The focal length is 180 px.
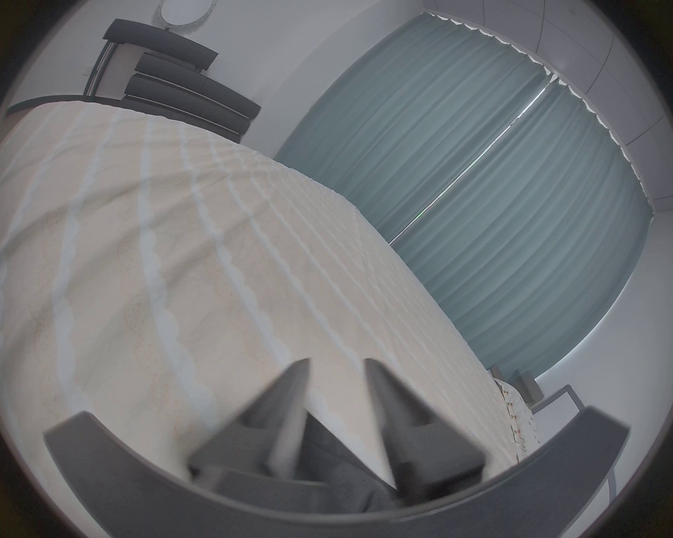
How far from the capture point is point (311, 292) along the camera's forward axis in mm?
239

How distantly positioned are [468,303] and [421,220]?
2.327 feet

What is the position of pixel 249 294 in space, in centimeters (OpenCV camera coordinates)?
(-8.5, 2.5, 16.8)

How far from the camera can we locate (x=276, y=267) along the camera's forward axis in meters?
0.22

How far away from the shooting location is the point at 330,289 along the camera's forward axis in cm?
27.8

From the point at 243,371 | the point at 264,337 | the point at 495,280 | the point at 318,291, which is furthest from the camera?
the point at 495,280

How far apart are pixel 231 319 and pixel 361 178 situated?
1.56 metres

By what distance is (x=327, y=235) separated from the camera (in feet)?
1.40

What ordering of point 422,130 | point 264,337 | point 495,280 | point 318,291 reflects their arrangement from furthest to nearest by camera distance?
1. point 422,130
2. point 495,280
3. point 318,291
4. point 264,337

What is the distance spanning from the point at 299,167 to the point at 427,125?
4.144 ft

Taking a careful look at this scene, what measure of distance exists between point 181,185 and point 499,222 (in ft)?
5.20

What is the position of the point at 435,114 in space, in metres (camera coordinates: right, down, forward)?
(0.804, -1.245, 1.067)

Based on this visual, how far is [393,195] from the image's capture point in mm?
1331

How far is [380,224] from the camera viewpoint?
4.613ft

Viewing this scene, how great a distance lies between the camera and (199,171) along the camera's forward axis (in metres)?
0.23

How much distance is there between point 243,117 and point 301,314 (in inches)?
80.30

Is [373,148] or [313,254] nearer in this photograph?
[313,254]

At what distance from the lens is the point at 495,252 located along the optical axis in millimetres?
1018

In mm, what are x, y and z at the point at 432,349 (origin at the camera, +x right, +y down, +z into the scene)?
(251, 208, 412)

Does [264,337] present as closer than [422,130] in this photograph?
Yes

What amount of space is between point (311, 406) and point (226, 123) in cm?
211.4

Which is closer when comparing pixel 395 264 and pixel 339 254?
pixel 339 254

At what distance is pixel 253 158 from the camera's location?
44.0cm
